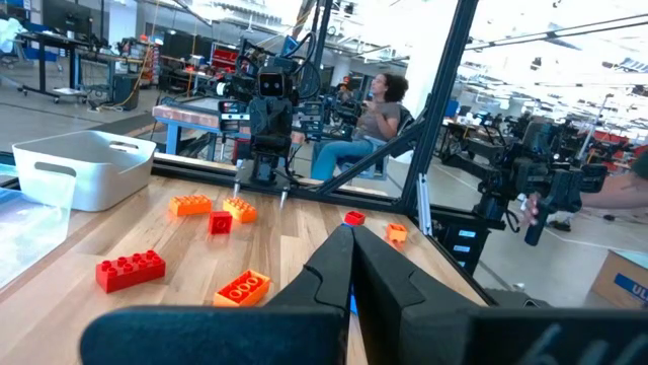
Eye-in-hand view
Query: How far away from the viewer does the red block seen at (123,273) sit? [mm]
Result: About 361 mm.
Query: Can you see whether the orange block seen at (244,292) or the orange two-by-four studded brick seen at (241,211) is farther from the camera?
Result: The orange two-by-four studded brick.
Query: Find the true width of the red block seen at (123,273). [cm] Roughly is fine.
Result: About 3 cm.
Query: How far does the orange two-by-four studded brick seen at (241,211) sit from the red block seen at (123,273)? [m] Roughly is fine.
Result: About 0.25 m.
